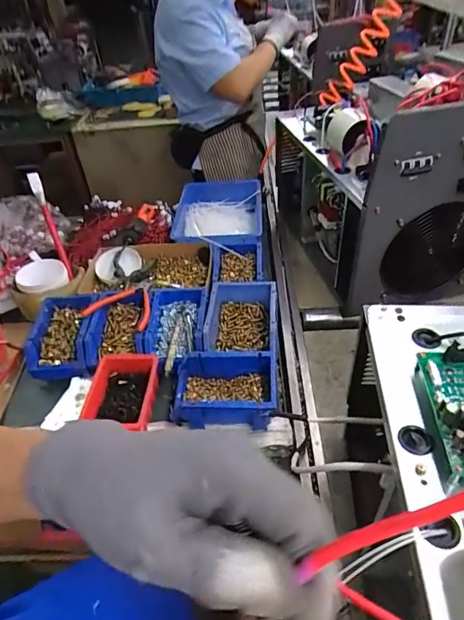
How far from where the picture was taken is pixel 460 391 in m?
0.39

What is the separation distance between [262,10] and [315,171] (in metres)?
1.83

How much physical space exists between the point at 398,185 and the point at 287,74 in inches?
44.46

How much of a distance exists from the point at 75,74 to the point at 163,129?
0.95 meters

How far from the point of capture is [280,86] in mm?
1674

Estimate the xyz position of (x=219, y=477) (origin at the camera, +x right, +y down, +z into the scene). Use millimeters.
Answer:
(-5, 67, 169)

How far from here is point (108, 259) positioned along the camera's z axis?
3.064 ft

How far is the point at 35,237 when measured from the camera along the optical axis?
3.338 ft

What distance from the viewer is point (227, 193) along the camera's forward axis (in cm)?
115.6

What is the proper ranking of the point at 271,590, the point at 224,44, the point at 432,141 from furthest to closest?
the point at 224,44 > the point at 432,141 > the point at 271,590

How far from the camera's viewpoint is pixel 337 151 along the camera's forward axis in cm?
81.8

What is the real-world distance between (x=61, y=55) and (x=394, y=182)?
81.17 inches

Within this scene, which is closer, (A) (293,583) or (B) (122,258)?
(A) (293,583)

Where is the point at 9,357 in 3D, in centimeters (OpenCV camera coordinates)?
(-41.5, 8.8, 78.6)

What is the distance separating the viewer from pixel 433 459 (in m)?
0.36

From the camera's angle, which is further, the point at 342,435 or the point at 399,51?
the point at 399,51

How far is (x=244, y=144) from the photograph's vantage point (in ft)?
4.30

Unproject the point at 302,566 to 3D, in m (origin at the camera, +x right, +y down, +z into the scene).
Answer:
(0.026, 0.094, 0.155)

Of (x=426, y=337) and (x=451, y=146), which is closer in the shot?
(x=426, y=337)

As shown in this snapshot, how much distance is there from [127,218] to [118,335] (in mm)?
483

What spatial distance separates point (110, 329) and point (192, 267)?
0.23 meters

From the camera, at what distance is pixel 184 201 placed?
1136 millimetres

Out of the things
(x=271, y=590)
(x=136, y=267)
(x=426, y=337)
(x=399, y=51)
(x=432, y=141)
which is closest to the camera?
(x=271, y=590)
